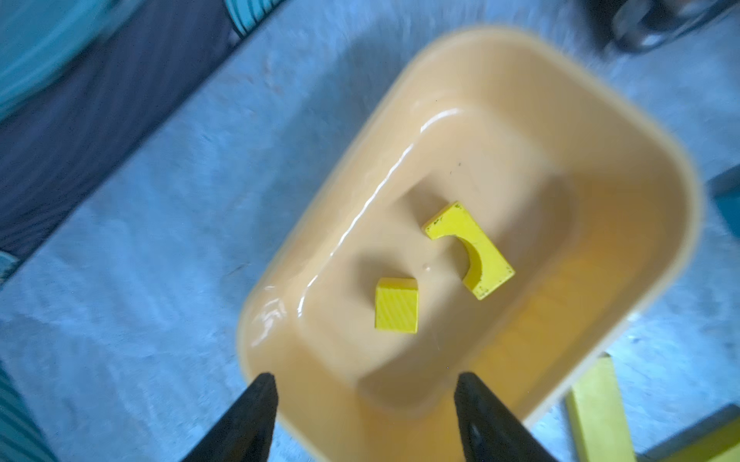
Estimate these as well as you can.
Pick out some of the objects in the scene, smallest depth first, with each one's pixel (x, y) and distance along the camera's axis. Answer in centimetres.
1. yellow arch block: [488, 270], 16.9 cm
2. yellow rectangular block: [396, 299], 17.7 cm
3. yellow rectangular block: [601, 432], 17.9 cm
4. beige plastic bin: [365, 325], 21.4 cm

